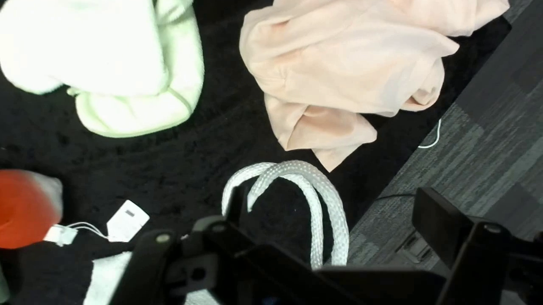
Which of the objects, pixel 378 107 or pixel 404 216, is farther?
pixel 404 216

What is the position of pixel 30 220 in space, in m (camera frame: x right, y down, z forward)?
(-0.236, 0.064, 0.304)

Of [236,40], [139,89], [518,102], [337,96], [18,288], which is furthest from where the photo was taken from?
[518,102]

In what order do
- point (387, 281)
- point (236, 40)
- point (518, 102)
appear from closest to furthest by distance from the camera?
point (387, 281)
point (236, 40)
point (518, 102)

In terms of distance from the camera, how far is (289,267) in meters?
0.087

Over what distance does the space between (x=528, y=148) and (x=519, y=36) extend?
45.5 centimetres

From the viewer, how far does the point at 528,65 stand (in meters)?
1.183

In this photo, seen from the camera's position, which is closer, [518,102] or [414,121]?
[414,121]

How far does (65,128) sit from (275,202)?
0.805 ft

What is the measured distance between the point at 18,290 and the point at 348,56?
46.2 cm

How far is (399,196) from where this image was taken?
4.315ft

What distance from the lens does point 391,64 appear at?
10.99 inches

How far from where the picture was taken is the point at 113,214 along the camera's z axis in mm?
360

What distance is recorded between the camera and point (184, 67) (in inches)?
12.41

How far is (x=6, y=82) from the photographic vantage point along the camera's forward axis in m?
0.329

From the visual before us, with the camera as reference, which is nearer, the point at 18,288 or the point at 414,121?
the point at 414,121

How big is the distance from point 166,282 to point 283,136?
0.248 m

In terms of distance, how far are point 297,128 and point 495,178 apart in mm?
1347

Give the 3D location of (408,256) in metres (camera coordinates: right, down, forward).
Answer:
(0.605, 0.454, 1.387)

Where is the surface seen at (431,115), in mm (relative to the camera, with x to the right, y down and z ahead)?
(176, -43, 346)

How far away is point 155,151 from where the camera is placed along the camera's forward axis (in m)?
0.346

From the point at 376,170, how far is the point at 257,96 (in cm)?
15.9

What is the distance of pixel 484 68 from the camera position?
1177 millimetres
